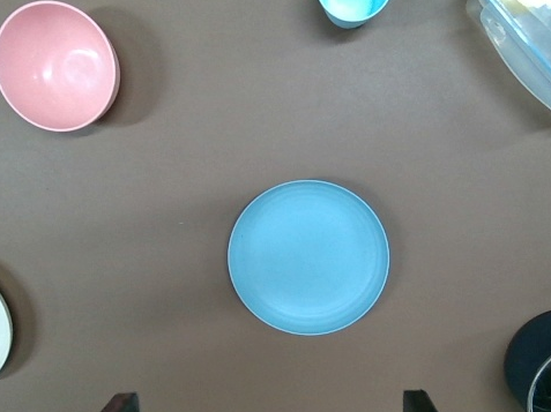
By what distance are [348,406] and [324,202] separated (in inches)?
11.42

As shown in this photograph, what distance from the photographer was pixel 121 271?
600 millimetres

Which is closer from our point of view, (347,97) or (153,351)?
(347,97)

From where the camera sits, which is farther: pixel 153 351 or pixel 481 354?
pixel 153 351

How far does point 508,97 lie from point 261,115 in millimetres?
293

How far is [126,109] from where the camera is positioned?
0.565 m

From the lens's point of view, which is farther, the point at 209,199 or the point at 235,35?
the point at 209,199

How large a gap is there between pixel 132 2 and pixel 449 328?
1.840 feet

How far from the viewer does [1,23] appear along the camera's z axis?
0.564 meters

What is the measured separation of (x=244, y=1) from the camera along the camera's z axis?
0.530 metres

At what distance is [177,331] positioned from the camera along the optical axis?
606mm

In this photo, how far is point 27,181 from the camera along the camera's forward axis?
1.946ft

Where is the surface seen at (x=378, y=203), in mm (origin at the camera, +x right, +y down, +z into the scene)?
(128, -3, 551)

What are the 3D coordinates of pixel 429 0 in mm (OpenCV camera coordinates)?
(174, -232, 508)

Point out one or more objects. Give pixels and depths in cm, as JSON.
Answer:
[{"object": "blue plate", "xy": [310, 257], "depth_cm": 56.7}]

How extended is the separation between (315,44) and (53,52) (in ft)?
1.001

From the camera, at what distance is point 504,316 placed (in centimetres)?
55.6

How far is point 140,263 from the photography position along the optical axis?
0.596 m
